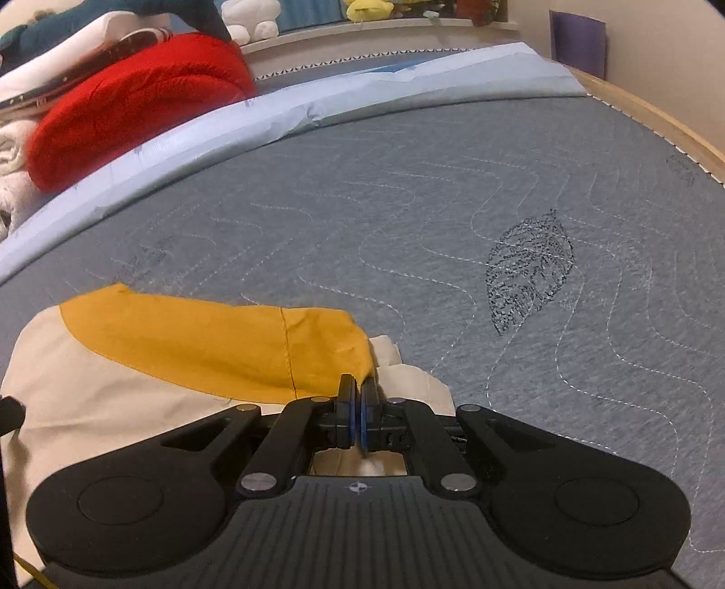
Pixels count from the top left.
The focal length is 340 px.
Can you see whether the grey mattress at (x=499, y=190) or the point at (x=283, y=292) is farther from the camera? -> grey mattress at (x=499, y=190)
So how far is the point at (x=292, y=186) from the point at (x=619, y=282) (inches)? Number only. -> 15.8
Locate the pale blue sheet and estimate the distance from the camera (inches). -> (x=317, y=100), 22.9 inches
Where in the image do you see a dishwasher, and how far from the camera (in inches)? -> Dishwasher not visible
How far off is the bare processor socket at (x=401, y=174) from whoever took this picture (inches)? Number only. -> Not in the image
